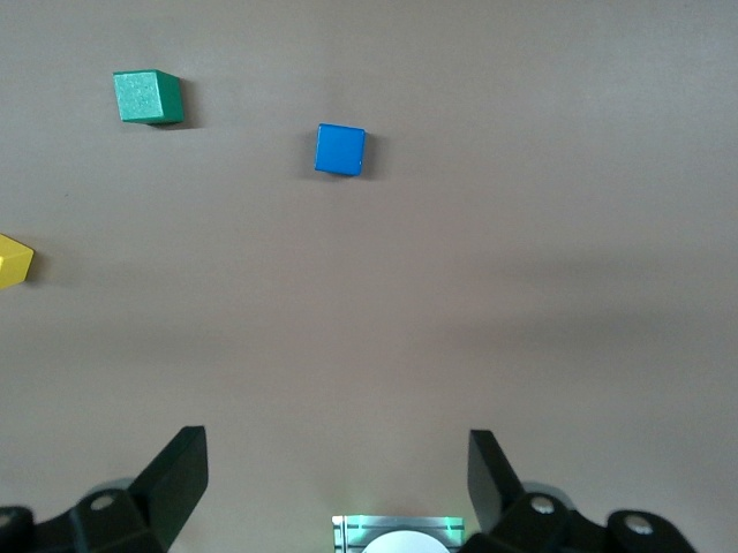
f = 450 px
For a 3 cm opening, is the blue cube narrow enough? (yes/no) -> No
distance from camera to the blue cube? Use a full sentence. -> The camera is separated from the blue cube by 48.2 cm.
